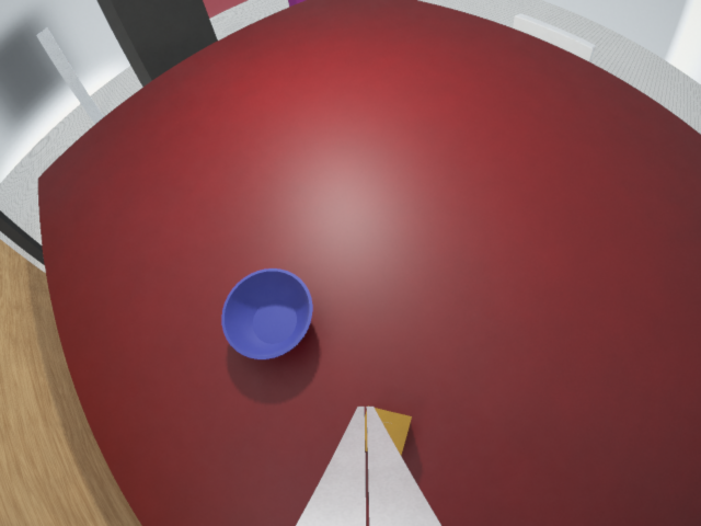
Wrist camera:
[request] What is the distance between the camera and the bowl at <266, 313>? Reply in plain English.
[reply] Measured from the camera, the bowl at <266, 313> is 0.348 meters away.
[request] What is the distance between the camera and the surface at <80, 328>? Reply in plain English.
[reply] Measured from the camera, the surface at <80, 328> is 0.372 meters away.
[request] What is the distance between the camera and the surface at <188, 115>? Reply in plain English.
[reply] Measured from the camera, the surface at <188, 115> is 0.582 meters away.
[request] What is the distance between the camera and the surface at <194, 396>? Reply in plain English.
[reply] Measured from the camera, the surface at <194, 396> is 0.314 meters away.
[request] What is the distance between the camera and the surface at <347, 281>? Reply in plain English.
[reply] Measured from the camera, the surface at <347, 281> is 0.361 meters away.
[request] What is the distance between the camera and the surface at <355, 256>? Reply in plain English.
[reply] Measured from the camera, the surface at <355, 256> is 0.374 meters away.
